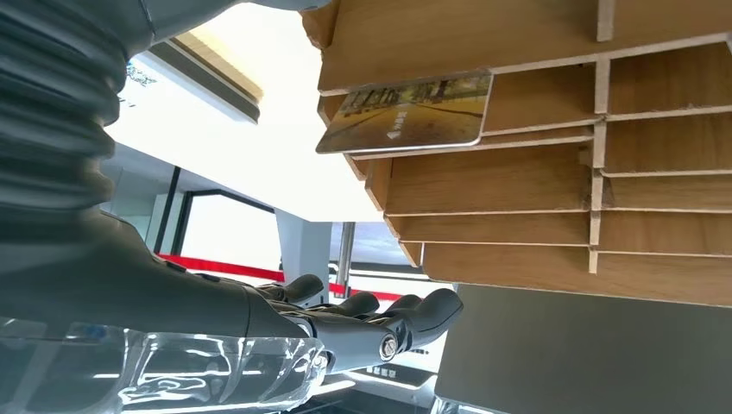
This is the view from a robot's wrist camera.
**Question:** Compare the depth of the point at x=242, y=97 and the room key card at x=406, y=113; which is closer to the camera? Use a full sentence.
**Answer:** Between the room key card at x=406, y=113 and the point at x=242, y=97, the nearer to the camera turns out to be the room key card at x=406, y=113.

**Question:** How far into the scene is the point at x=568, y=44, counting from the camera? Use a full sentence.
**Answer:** The camera's distance to the point at x=568, y=44 comes out to 11.0 cm.

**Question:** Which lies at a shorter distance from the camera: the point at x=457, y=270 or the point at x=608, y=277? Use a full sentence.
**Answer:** When the point at x=457, y=270 and the point at x=608, y=277 are compared by distance to the camera, the closer is the point at x=608, y=277.

